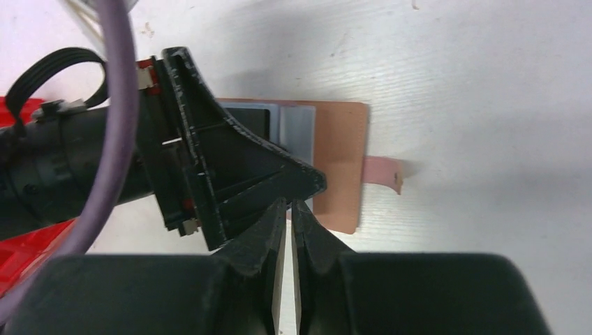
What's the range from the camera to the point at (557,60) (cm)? The point at (557,60) sits about 18.4 cm away.
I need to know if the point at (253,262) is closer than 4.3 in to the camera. Yes
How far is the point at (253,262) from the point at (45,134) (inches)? They're about 5.6 in apart.
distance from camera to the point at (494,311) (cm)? 3.0 cm from the camera.
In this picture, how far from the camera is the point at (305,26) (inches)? Maybe 9.6 in.
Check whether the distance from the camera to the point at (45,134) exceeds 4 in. Yes
